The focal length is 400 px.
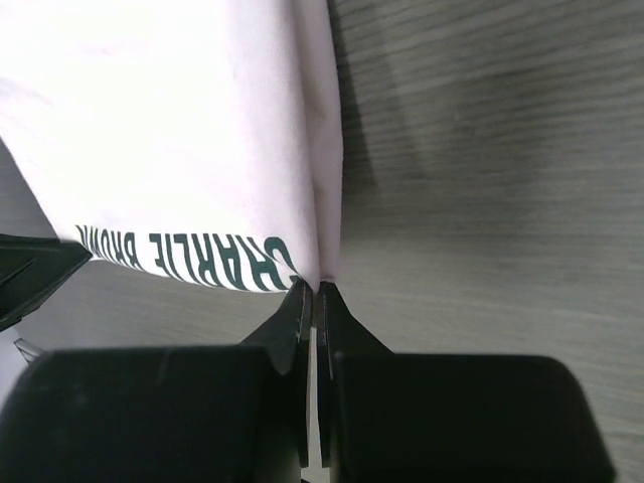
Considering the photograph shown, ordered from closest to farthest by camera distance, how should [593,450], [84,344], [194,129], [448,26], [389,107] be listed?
[593,450], [448,26], [389,107], [194,129], [84,344]

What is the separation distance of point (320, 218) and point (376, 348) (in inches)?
2.91

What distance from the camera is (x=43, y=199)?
28.1 centimetres

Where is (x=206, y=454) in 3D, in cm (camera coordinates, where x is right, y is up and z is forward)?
(-0.9, -1.6, 3.0)

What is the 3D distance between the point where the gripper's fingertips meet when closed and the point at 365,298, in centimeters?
4.5

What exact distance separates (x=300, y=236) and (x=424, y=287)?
0.058 m

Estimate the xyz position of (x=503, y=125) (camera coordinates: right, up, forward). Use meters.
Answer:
(0.056, 0.036, 0.121)

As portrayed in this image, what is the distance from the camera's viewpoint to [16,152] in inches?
10.79

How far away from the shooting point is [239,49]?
0.448 ft

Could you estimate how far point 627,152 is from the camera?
4.24 inches

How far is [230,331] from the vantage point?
10.65 inches

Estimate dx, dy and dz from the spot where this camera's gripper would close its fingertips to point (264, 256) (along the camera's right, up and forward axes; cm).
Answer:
(-2.3, 1.2, 1.9)

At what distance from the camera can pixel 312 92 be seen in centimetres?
13.6

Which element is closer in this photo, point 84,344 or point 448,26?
point 448,26

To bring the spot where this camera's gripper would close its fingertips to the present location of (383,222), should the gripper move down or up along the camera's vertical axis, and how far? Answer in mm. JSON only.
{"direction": "up", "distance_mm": 25}

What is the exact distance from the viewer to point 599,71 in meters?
0.103

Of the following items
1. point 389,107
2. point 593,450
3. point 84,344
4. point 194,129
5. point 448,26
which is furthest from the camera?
point 84,344

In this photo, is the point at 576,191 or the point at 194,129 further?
the point at 194,129

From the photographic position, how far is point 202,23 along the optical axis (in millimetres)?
141

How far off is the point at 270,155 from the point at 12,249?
0.243 m

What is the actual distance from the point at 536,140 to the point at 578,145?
0.036 ft

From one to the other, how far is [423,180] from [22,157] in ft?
0.919

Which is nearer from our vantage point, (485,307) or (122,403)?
(122,403)

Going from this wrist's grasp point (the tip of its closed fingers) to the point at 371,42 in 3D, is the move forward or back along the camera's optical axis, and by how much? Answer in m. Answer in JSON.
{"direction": "back", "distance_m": 0.019}

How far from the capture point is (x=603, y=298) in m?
0.129

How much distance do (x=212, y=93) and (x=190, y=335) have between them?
0.212 m

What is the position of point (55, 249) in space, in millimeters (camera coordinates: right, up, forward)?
(-195, -6, 284)
